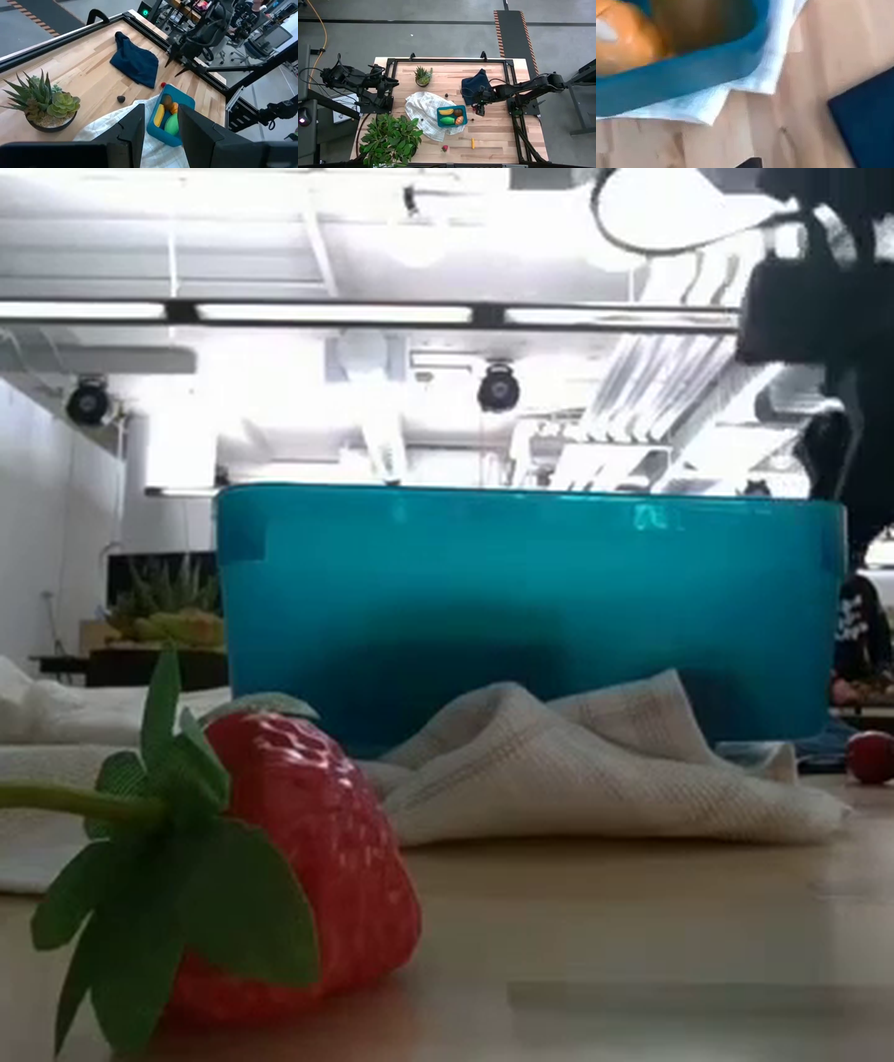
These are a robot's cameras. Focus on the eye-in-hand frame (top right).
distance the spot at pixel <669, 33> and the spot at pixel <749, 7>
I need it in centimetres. 4.2 cm
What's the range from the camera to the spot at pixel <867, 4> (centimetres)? 20.8 cm
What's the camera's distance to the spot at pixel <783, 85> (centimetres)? 20.5 cm
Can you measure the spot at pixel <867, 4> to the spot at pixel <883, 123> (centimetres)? 8.4 cm
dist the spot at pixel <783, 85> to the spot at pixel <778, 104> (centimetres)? 1.3 cm
